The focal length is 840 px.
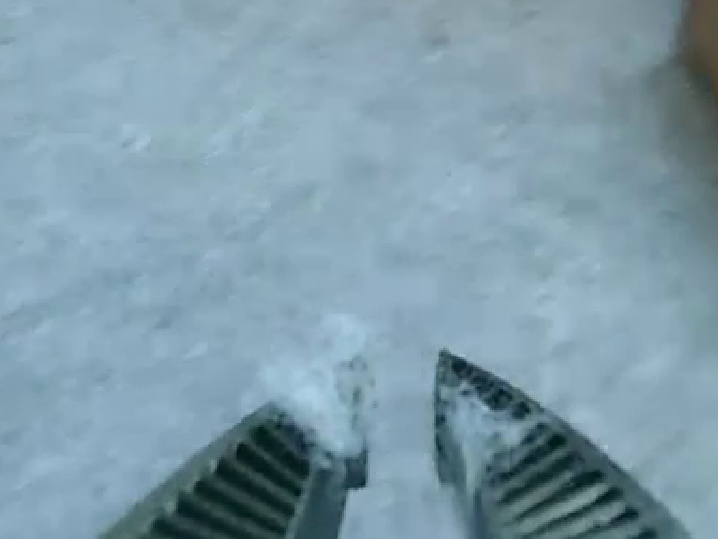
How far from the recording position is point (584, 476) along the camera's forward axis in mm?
98

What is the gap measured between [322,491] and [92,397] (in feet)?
0.419

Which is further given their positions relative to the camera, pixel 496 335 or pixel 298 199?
pixel 298 199

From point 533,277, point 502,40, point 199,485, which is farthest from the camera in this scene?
point 502,40

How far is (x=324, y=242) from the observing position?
0.227 m

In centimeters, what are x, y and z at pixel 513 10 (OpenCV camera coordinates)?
(5.0, -8.4, 26.8)

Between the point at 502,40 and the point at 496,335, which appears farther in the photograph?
the point at 502,40

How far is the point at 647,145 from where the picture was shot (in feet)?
0.747

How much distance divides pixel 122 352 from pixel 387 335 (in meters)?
0.070

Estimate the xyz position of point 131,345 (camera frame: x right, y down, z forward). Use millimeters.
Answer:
(-59, 20, 225)

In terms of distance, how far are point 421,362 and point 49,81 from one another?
169mm

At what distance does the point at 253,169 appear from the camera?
0.825 ft

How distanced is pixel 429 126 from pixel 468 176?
0.91 inches

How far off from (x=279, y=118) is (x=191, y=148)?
0.028 metres

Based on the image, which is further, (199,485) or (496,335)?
(496,335)

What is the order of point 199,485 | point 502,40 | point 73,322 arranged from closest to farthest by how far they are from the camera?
1. point 199,485
2. point 73,322
3. point 502,40

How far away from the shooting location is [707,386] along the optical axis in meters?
0.186

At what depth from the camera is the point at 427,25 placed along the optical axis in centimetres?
27.0

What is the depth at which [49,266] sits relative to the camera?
243 millimetres

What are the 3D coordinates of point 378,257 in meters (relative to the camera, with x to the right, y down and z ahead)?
(0.005, -0.003, 0.221)

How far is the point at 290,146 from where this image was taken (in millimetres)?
249

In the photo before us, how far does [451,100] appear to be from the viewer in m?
0.249

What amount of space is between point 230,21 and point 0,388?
142mm
